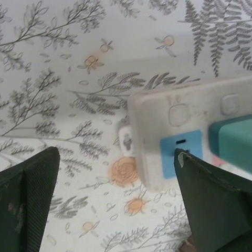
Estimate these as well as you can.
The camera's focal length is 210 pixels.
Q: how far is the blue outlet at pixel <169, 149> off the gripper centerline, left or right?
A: Right 4.0 cm
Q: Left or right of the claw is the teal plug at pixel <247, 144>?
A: Right
